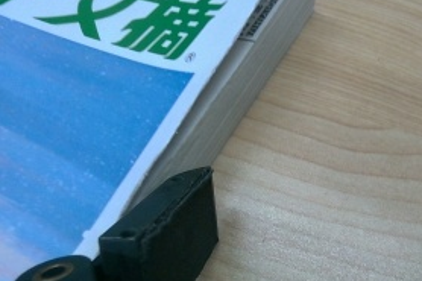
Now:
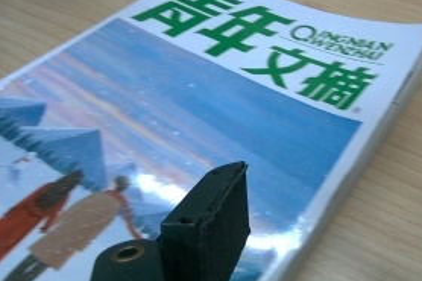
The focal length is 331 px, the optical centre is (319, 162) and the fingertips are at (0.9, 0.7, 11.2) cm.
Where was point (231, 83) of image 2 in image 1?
[19, 41]
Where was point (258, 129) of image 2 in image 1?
[47, 104]
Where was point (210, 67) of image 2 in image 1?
out of view
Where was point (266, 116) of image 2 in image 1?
[62, 82]
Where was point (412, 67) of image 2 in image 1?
out of view
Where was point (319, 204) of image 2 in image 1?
[115, 208]
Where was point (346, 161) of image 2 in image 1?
[162, 137]
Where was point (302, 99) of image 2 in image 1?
[118, 51]
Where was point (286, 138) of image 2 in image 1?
[86, 113]
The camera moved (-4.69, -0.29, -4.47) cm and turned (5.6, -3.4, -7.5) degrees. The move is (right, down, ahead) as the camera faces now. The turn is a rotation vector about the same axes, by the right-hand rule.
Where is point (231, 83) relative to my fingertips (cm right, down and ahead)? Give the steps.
In image 1: (19, 41)
Lens distortion: small
With the camera's turn undone = (19, 41) rotated by (-5.6, 3.4, 7.5) degrees = (77, 48)
Parallax in x = 77 - 231 = -154 px
Pixels from centre = 77 - 319 = -242 px
Depth = (focal length * move right - pixels from centre * move ahead) / parallax = (331 * (-4.69) - (-242) * (-4.47)) / (-154) = (-1552.39 - 1081.74) / (-154) = -2634.13 / (-154) = 17.1 cm
Right of the camera = (x - centre x) * depth / focal length = (231 - 319) * 17.1 / 331 = -4.5 cm
Down from the camera = (y - centre y) * depth / focal length = (83 - 162) * 17.1 / 331 = -4.1 cm
From the fingertips = (right, down, depth) - fingertips = (-4.5, -4.1, 17.1) - (0.9, 0.7, 11.2) = (-5.4, -4.8, 5.9) cm
Is that point where the fingertips would close? no
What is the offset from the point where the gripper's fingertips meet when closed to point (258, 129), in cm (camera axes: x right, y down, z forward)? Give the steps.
In image 1: (47, 104)
Lens distortion: small
With the camera's turn undone = (47, 104) rotated by (-5.6, 3.4, 7.5) degrees = (90, 107)
Parallax in x = 90 - 258 = -168 px
Pixels from centre = 90 - 319 = -229 px
Depth = (focal length * move right - pixels from centre * move ahead) / parallax = (331 * (-4.69) - (-229) * (-4.47)) / (-168) = (-1552.39 - 1023.63) / (-168) = -2576.02 / (-168) = 15.3 cm
Right of the camera = (x - centre x) * depth / focal length = (258 - 319) * 15.3 / 331 = -2.8 cm
Down from the camera = (y - centre y) * depth / focal length = (129 - 162) * 15.3 / 331 = -1.5 cm
From the fingertips = (right, down, depth) - fingertips = (-2.8, -1.5, 15.3) - (0.9, 0.7, 11.2) = (-3.7, -2.2, 4.1) cm
Is that point where the fingertips would close? no
